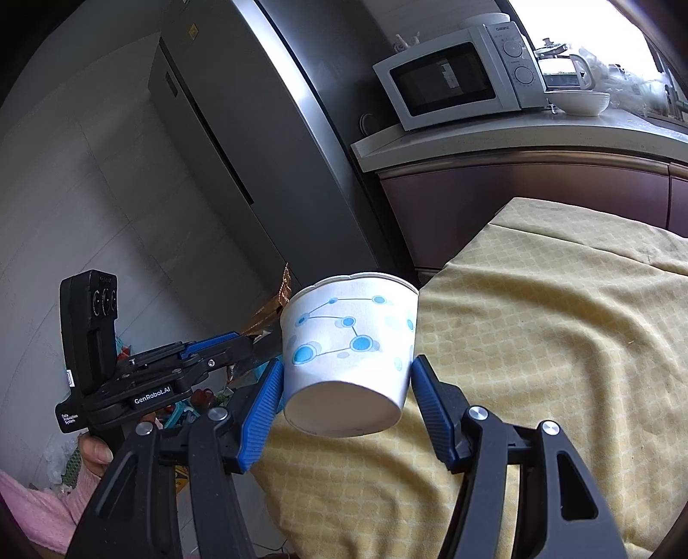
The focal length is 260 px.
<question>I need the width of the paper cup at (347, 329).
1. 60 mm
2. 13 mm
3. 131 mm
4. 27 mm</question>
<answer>1. 60 mm</answer>
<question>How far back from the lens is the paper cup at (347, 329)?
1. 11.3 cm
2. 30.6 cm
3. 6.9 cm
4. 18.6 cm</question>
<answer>1. 11.3 cm</answer>
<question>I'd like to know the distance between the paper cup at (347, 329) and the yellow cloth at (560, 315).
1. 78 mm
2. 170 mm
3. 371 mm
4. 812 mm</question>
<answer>2. 170 mm</answer>
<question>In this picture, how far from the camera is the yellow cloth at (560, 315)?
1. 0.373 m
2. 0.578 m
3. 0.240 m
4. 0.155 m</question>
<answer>4. 0.155 m</answer>
